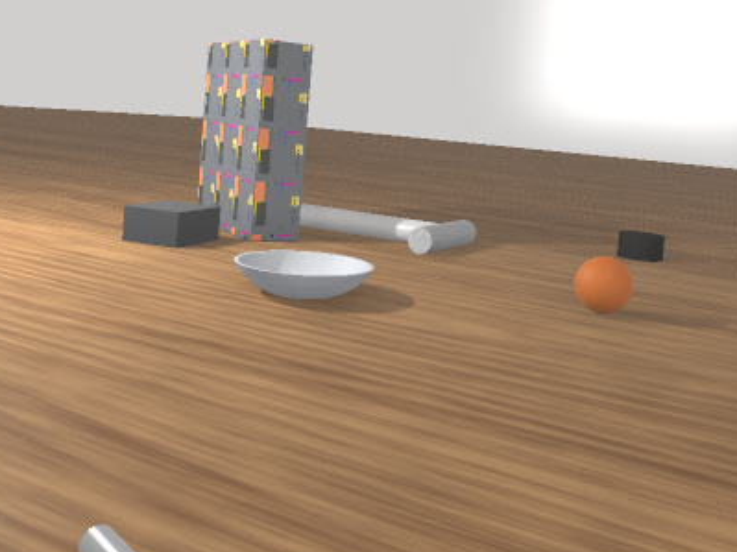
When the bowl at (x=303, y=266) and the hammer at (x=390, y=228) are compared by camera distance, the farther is the hammer.
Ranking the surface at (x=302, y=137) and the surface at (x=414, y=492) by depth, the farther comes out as the surface at (x=302, y=137).
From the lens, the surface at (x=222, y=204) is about 0.92 m away.
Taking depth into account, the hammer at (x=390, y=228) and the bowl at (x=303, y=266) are 0.26 m apart.
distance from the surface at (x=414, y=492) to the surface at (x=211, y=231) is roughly 0.55 m
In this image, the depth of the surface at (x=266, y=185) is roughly 0.85 m.
